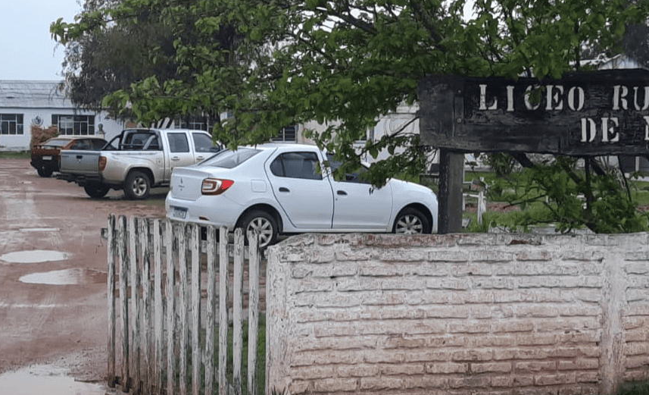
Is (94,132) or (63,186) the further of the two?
(94,132)

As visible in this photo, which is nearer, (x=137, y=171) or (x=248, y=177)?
(x=248, y=177)

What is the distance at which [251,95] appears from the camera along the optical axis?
7.31 m

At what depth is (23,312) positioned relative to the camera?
1037 cm

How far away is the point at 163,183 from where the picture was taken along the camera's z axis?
2522cm

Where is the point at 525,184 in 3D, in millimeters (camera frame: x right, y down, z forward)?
(1458, -94, 7452)

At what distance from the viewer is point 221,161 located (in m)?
15.3

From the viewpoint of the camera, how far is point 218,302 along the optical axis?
6.48 meters

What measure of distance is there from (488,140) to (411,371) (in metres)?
1.72

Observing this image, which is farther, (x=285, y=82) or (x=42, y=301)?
(x=42, y=301)

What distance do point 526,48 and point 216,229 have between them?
7.53ft

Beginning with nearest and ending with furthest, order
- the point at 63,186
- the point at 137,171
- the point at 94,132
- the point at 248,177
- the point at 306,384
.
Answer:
1. the point at 306,384
2. the point at 248,177
3. the point at 137,171
4. the point at 63,186
5. the point at 94,132

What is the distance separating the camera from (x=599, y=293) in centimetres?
674

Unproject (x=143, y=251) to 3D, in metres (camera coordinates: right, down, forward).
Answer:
(-1.26, 0.38, 7.10)

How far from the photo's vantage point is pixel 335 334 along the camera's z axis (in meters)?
6.24

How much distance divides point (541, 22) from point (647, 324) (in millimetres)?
2129

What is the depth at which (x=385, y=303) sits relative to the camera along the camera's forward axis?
633cm

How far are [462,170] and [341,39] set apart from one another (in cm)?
126

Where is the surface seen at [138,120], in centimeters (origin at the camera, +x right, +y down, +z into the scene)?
(-132, -55, 725)

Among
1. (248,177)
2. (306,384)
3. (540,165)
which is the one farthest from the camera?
(248,177)

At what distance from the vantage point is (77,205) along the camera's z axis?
23.7m

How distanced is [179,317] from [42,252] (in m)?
8.75

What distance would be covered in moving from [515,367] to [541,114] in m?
1.76
